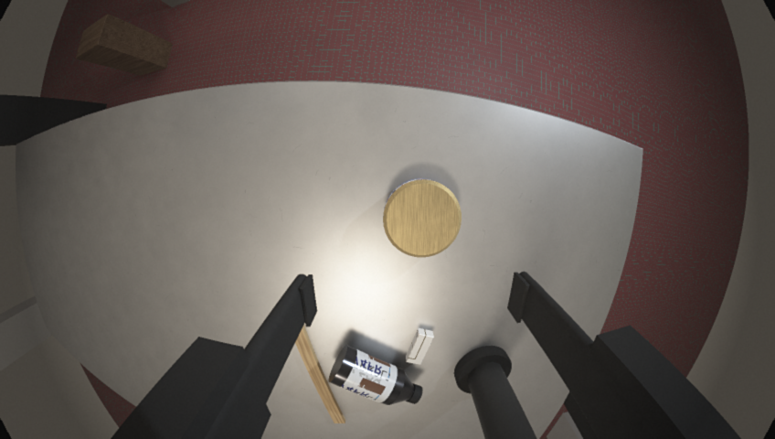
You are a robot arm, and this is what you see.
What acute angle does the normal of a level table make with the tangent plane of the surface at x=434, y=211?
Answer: approx. 90 degrees
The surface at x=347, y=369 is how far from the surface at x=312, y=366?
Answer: approx. 0.087 m
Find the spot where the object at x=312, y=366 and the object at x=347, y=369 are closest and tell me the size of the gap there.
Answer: approx. 0.025 m
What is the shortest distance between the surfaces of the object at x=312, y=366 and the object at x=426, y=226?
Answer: approx. 0.162 m
